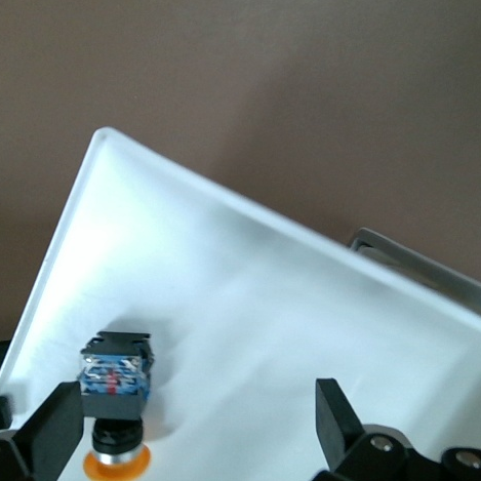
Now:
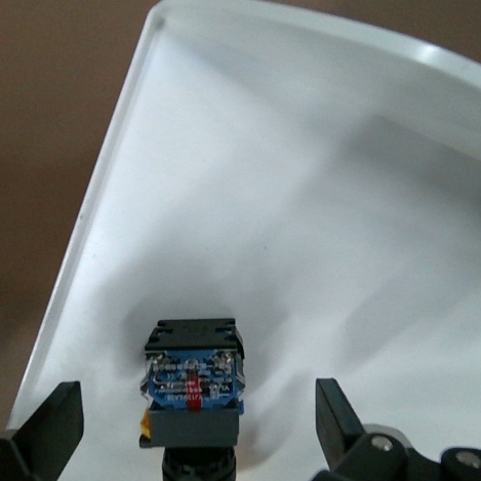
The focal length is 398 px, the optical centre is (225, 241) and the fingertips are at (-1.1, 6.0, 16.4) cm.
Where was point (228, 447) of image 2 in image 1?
[135, 421]
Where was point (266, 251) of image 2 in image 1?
[174, 291]
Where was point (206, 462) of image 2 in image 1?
[118, 429]
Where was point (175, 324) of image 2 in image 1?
[107, 336]
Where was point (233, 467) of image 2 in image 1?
[140, 434]
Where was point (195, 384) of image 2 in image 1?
[112, 377]
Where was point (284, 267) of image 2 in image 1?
[186, 302]
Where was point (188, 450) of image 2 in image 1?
[108, 421]
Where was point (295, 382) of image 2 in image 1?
[191, 379]
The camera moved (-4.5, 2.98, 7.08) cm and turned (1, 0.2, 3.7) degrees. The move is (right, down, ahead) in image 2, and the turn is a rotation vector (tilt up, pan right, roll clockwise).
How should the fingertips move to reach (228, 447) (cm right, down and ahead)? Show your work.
Same point in image 1: (135, 421)
Lens distortion: small
With the camera's turn undone = (135, 421) rotated by (-1, -0.2, -3.7) degrees = (145, 435)
Disparity in x = 145 − 228 = -83 px
Pixels from centre = 145 − 225 = -80 px
Depth = (focal length × move right − pixels from centre × move ahead) ÷ disparity = (398 × (-4.5) − (-80) × 7.08) ÷ (-83) = (-1791 − (-566.4)) ÷ (-83) = -1224.6 ÷ (-83) = 14.8 cm
Right of the camera = (x − centre x) × depth ÷ focal length = (228 − 225) × 14.8 ÷ 398 = 0.1 cm
Down from the camera = (y − centre y) × depth ÷ focal length = (447 − 241) × 14.8 ÷ 398 = 7.7 cm
From the fingertips = (right, down, depth) − fingertips = (0.1, 7.7, 14.8) − (-1.1, 6.0, 16.4) = (1.2, 1.7, -1.6) cm
Between the fingers? maybe
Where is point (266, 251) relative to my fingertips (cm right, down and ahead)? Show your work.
Same point in image 1: (174, 291)
Lens distortion: small
With the camera's turn undone = (174, 291) rotated by (-1, -0.2, -3.7) degrees = (176, 301)
Disparity in x = 176 − 266 = -90 px
Pixels from centre = 176 − 225 = -49 px
Depth = (focal length × move right − pixels from centre × move ahead) ÷ disparity = (398 × (-4.5) − (-49) × 7.08) ÷ (-90) = (-1791 − (-346.92)) ÷ (-90) = -1444.08 ÷ (-90) = 16.0 cm
Right of the camera = (x − centre x) × depth ÷ focal length = (266 − 225) × 16.0 ÷ 398 = 1.6 cm
Down from the camera = (y − centre y) × depth ÷ focal length = (251 − 241) × 16.0 ÷ 398 = 0.4 cm
From the fingertips = (right, down, depth) − fingertips = (1.6, 0.4, 16.0) − (-1.1, 6.0, 16.4) = (2.7, -5.6, -0.4) cm
Between the fingers? no
